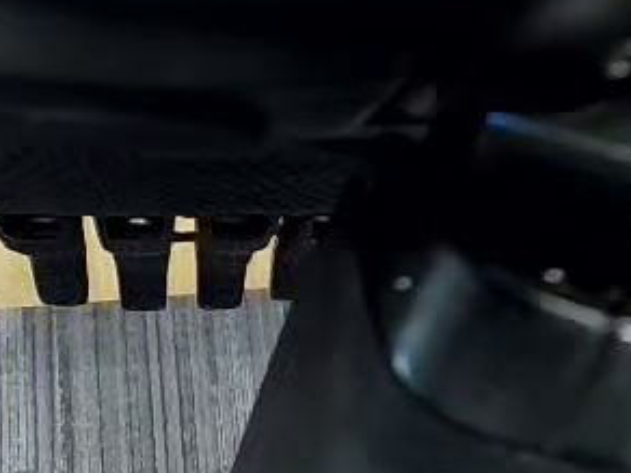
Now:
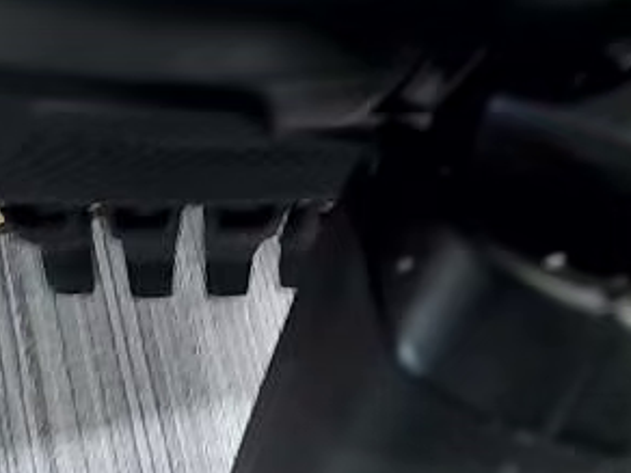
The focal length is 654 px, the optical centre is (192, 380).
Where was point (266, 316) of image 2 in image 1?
hidden
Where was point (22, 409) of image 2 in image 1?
out of view
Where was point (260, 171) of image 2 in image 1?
on the gripper
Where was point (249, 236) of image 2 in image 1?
on the gripper
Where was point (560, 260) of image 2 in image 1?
on the gripper
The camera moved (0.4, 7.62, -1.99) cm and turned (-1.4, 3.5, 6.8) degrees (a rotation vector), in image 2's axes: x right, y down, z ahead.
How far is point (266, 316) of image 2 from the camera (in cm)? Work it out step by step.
Match in image 1: hidden, so can't triangulate
Estimated depth: about 65.9 cm
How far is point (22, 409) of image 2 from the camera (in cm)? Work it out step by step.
Match in image 1: out of view, so can't triangulate
Estimated depth: about 62.7 cm
